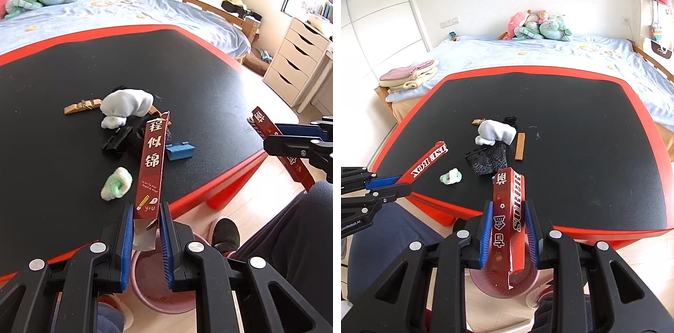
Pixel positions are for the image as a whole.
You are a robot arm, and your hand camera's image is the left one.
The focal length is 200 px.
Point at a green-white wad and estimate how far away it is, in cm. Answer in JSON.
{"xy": [116, 188], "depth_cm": 19.7}
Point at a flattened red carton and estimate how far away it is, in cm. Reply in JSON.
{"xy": [153, 152], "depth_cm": 13.8}
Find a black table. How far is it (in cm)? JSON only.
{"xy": [14, 135], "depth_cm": 23.6}
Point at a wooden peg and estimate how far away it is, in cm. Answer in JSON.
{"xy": [82, 108], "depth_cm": 27.1}
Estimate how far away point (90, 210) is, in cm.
19.7
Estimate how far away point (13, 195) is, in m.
0.191
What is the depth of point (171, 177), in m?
0.231
